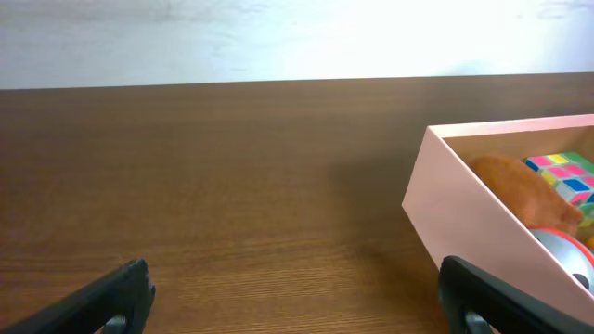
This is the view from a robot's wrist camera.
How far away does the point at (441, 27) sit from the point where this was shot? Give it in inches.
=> 22.0 inches
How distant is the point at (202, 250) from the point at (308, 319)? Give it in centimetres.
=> 11.7 centimetres
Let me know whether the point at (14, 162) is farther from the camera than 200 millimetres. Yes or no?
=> yes
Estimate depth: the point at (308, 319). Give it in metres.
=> 0.234 metres
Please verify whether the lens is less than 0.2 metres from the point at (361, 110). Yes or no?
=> no
